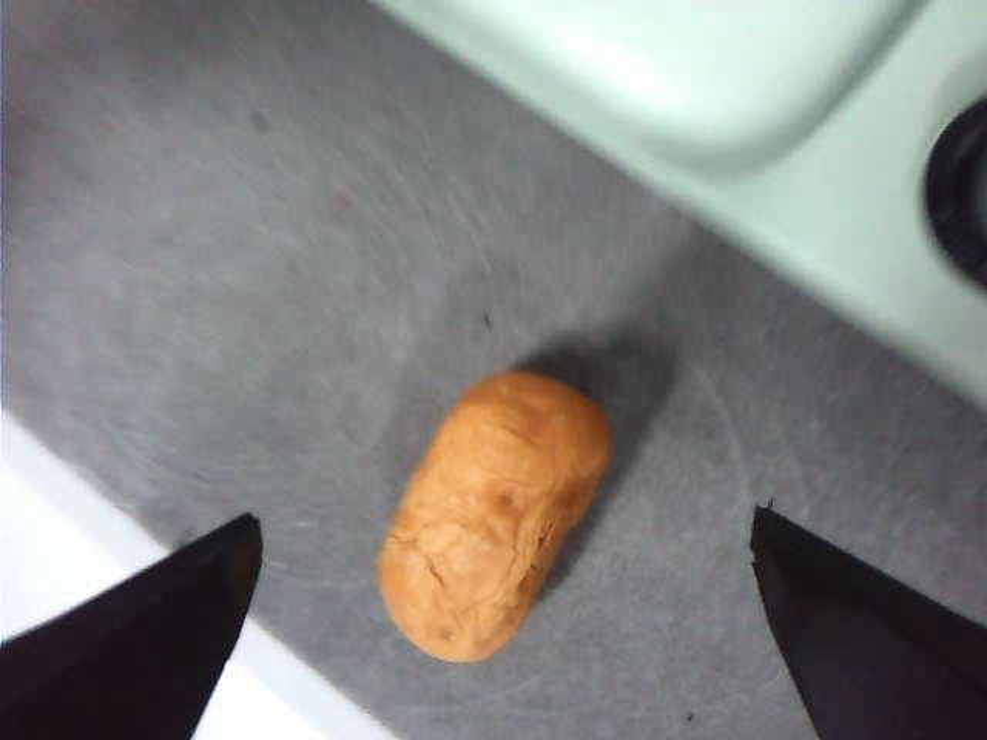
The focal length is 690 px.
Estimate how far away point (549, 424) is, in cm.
18.9
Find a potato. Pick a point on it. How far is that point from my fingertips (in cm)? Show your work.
Where the fingertips would meet: at (511, 534), depth: about 12.3 cm
Potato: at (494, 532), depth: about 18.7 cm
Forward = object depth - fingertip depth = 18.7 - 12.3 = 6.4 cm
Right of the fingertips: about -0.4 cm
Down from the fingertips: about 1.5 cm
Straight-line distance = sqrt(forward^2 + right^2 + down^2) = sqrt(6.4^2 + (-0.4)^2 + 1.5^2) = 6.6 cm
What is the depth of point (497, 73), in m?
0.227
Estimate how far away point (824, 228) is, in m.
0.163
